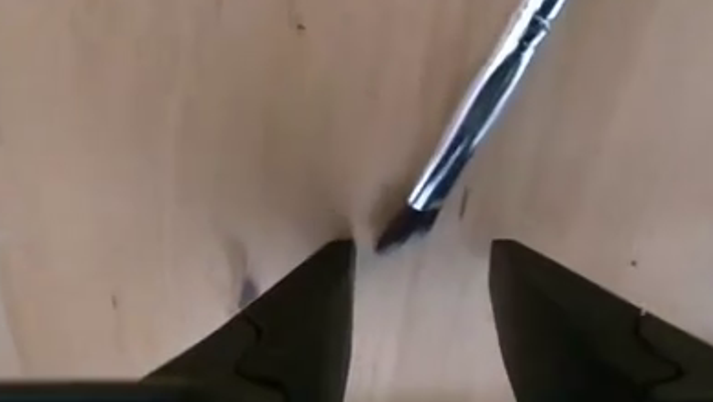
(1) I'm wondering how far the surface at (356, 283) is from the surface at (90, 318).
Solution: Roughly 5.0 cm.
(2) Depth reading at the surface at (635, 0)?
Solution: Roughly 8.7 cm.
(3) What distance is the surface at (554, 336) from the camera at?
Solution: Roughly 7.8 cm.
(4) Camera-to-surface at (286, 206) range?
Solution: Roughly 10.2 cm.
